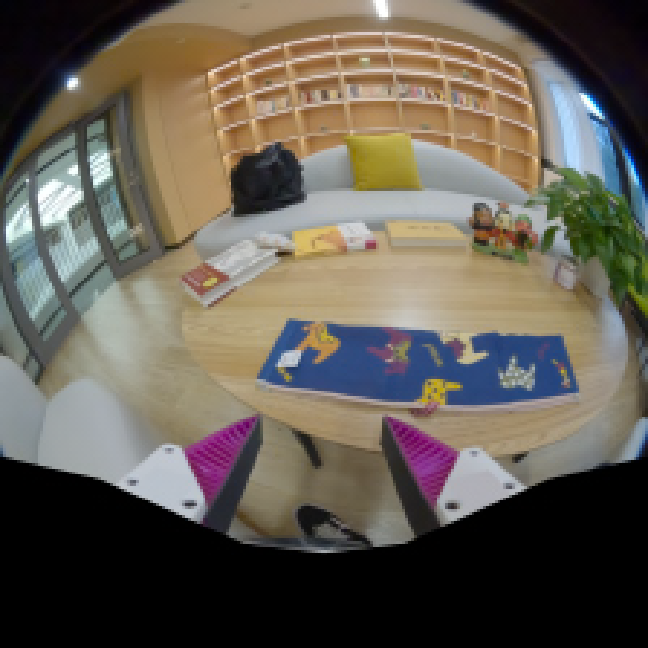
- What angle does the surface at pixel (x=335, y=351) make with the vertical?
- 90 deg
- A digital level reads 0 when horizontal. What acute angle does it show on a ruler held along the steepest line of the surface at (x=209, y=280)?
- 3 deg
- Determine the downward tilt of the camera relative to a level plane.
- 41 deg
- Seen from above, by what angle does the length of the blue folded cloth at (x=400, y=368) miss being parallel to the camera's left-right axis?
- 12 deg
